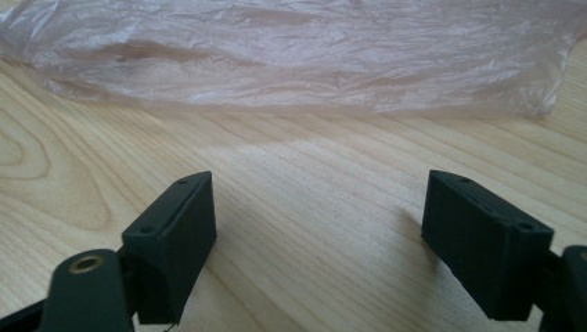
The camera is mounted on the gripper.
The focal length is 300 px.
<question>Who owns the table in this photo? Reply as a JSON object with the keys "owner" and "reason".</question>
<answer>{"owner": null, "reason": "The photo doesn't show who owns the table."}</answer>
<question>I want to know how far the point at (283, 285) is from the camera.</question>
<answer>roughly 9.5cm</answer>
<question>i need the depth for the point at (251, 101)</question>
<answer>roughly 13.4cm</answer>
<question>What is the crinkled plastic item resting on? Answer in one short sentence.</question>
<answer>It is resting on a light wooden surface.</answer>
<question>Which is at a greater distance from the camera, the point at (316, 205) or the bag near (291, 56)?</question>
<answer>the bag near (291, 56)</answer>
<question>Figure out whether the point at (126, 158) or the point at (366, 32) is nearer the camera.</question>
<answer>the point at (126, 158)</answer>
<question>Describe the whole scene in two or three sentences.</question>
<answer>Two dark gripper fingers reach in from the lower left and lower right, over a pale wooden surface with visible grain. A crinkled, see-through plastic bag lies across the top of the view. The wood between the fingers is empty.</answer>
